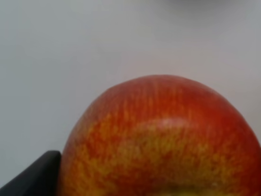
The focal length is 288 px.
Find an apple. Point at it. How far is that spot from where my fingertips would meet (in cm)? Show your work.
Where the fingertips would meet: pixel (158, 155), depth: about 12.0 cm
Apple: pixel (163, 139), depth: about 8.6 cm
Ahead = object depth - fingertip depth = 8.6 - 12.0 = -3.4 cm
Right of the fingertips: about 0.1 cm
Down from the fingertips: about -1.3 cm
Distance = sqrt(ahead^2 + right^2 + down^2) = sqrt((-3.4)^2 + 0.1^2 + (-1.3)^2) = 3.6 cm
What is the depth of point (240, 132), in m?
0.09
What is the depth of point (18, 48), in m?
0.14
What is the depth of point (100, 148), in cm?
8.6
